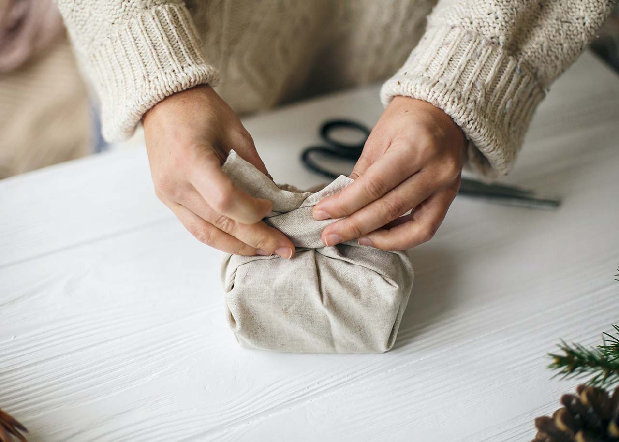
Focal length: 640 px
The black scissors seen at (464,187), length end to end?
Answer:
roughly 19.8 centimetres
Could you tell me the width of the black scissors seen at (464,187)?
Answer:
roughly 8.6 centimetres
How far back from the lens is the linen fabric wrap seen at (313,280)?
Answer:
roughly 37.9 centimetres
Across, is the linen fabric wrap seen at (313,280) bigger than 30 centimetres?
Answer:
no
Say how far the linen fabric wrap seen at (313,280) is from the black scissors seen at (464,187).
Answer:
roughly 17.5 centimetres
